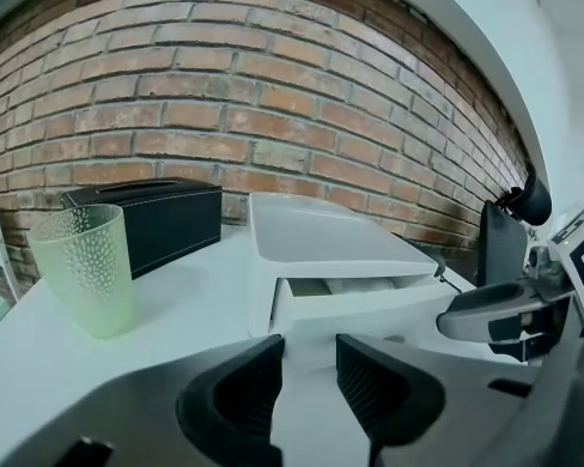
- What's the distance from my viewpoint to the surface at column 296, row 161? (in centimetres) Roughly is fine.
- About 37 centimetres.
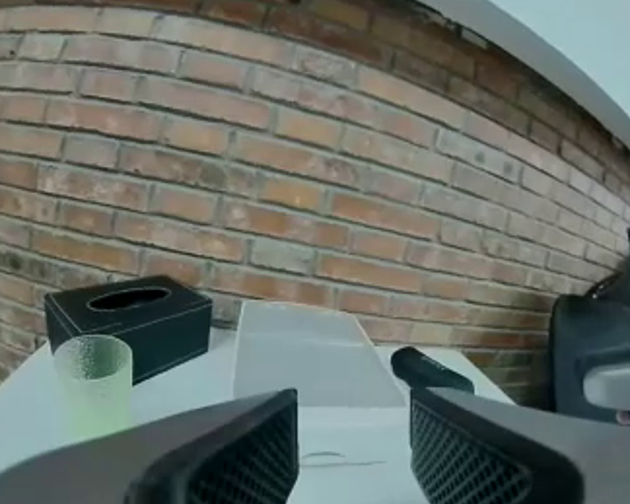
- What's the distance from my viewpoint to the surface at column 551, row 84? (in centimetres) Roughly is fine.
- About 52 centimetres.
